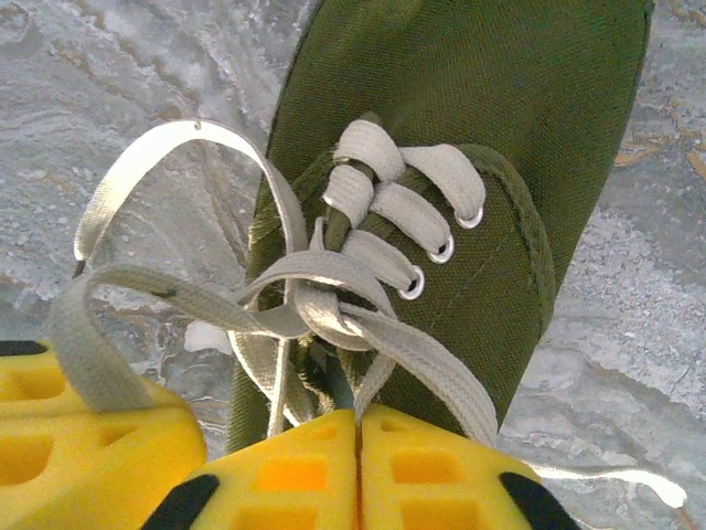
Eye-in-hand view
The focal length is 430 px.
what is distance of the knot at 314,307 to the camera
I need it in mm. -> 84 mm, roughly.
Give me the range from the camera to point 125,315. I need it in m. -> Approximately 0.185 m.
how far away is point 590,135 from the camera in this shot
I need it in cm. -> Looks like 11.1 cm.
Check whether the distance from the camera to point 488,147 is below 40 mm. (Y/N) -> N.
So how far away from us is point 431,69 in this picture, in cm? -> Roughly 11.6 cm from the viewpoint.
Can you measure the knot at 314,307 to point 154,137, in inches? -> That's roughly 4.9 in.
